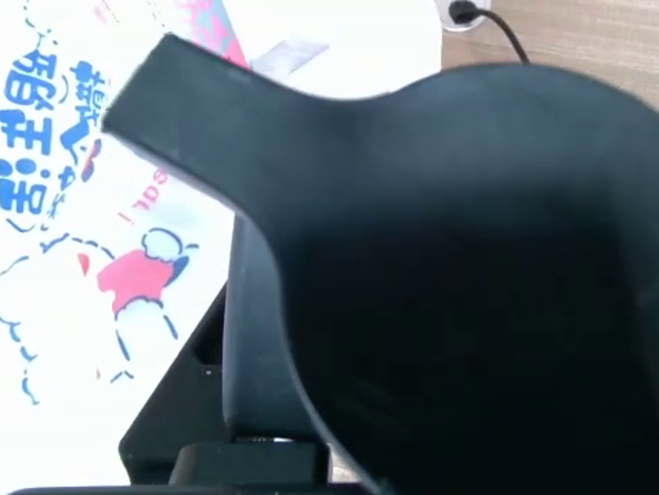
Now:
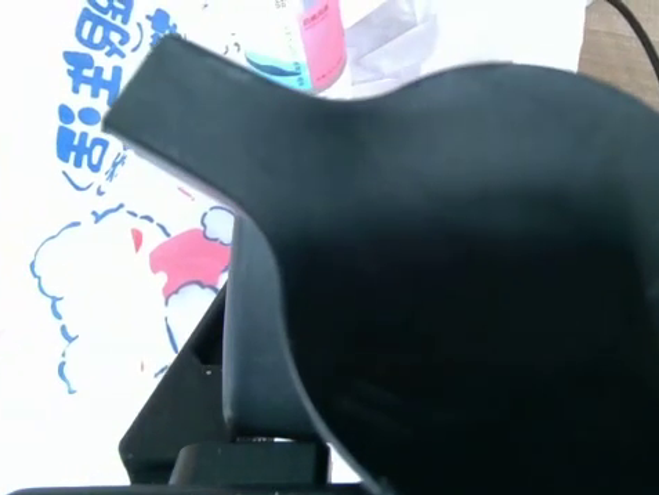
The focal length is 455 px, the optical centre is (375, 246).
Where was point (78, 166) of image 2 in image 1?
[20, 212]
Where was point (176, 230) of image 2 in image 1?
[119, 252]
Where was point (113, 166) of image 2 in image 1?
[54, 205]
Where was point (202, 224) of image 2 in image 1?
[143, 245]
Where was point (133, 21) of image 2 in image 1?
[58, 74]
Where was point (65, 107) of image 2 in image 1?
[3, 161]
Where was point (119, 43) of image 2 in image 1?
[47, 97]
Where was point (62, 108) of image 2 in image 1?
[0, 162]
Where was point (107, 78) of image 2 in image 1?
[38, 129]
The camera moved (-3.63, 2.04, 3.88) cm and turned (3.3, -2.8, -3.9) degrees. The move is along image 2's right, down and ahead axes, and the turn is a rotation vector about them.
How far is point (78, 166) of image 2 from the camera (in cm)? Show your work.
Same point in image 1: (20, 212)
Lens distortion: small
Without the rotation = (20, 212) rotated by (-3.3, 2.8, 3.9) degrees = (58, 217)
Parallax in y = 217 − 166 = 51 px
Pixels from centre = 217 − 246 = -29 px
Depth = (focal length × move down − pixels from centre × move ahead) ÷ parallax = (455 × 2.04 − (-29) × 3.88) ÷ 51 = (928.2 − (-112.52)) ÷ 51 = 1040.72 ÷ 51 = 20.4 cm
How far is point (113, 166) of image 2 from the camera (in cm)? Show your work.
Same point in image 1: (54, 205)
Lens distortion: small
Without the rotation = (54, 205) rotated by (-3.3, 2.8, 3.9) degrees = (90, 212)
Parallax in y = 212 − 166 = 46 px
Pixels from centre = 212 − 246 = -34 px
Depth = (focal length × move down − pixels from centre × move ahead) ÷ parallax = (455 × 2.04 − (-34) × 3.88) ÷ 46 = (928.2 − (-131.92)) ÷ 46 = 1060.12 ÷ 46 = 23.0 cm
